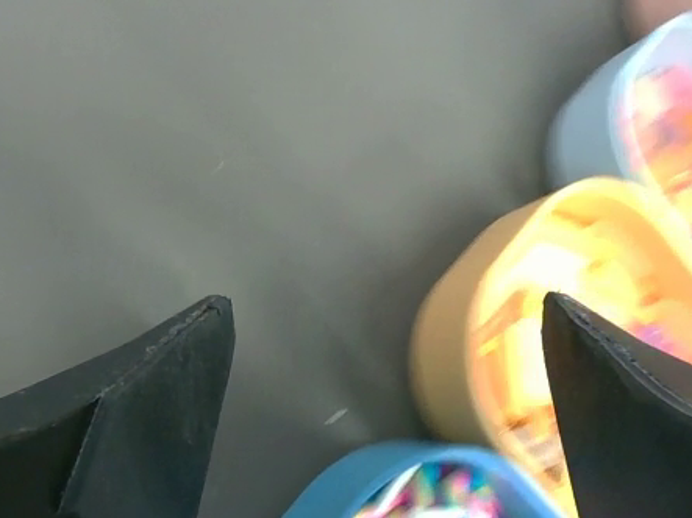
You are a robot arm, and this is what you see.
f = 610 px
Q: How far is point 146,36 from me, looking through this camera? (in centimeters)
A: Approx. 18.5cm.
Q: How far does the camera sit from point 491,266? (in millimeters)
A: Approx. 173mm.
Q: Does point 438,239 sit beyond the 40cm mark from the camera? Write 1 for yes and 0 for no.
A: 0
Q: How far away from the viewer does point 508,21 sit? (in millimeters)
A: Approx. 244mm.
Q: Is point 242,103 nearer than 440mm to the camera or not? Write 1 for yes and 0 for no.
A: 1
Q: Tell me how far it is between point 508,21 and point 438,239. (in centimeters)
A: Approx. 10.3cm.
